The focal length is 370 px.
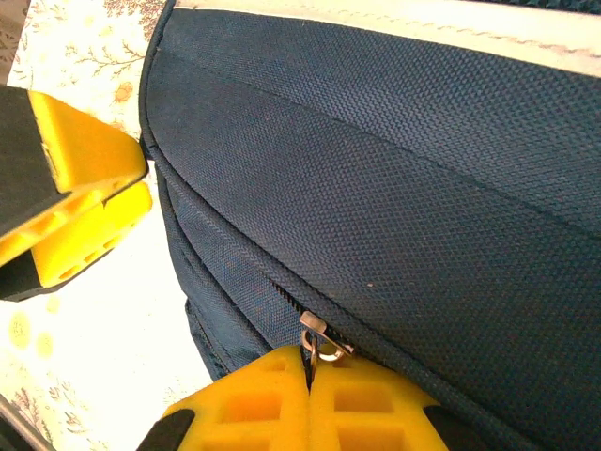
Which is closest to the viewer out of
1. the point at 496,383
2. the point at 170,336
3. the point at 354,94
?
the point at 496,383

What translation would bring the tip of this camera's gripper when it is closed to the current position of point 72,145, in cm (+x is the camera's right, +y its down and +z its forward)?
(-7.5, -6.1, 2.3)

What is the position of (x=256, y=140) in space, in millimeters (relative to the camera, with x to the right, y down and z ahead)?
(-13, -23, 99)

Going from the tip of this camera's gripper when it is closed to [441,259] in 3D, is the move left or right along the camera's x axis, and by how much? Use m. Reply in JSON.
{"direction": "right", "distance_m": 0.024}

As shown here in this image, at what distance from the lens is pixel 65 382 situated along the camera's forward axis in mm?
321

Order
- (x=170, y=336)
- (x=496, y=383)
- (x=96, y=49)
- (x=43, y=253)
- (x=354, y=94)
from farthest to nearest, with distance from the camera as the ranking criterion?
(x=96, y=49) > (x=170, y=336) > (x=43, y=253) > (x=354, y=94) > (x=496, y=383)

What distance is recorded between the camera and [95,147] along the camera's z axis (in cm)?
12.4

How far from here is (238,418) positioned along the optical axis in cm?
6.8

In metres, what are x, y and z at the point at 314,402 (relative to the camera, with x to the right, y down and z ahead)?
(0.002, 0.031, 0.065)

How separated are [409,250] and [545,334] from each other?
0.084 ft

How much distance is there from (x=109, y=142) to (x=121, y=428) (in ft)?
0.859

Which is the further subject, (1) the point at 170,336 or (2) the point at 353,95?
(1) the point at 170,336

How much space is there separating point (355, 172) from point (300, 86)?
0.099 ft

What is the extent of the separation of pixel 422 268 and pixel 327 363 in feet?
0.097

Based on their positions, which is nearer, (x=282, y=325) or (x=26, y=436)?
(x=282, y=325)

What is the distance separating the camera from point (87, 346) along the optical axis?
1.024 feet

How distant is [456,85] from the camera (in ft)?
0.219

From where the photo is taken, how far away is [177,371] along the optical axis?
0.273 meters

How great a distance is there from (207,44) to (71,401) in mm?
332

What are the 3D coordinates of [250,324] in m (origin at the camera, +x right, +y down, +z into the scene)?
(-0.015, 0.027, 0.101)

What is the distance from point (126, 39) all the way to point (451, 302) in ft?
1.182

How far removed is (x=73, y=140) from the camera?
117mm

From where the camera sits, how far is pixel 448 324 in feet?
0.216

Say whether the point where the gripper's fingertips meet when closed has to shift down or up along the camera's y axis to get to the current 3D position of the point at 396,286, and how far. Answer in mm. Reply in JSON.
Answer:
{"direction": "up", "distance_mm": 24}

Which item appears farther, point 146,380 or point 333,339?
point 146,380

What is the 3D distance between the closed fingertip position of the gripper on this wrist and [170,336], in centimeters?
21.6

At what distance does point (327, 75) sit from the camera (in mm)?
87
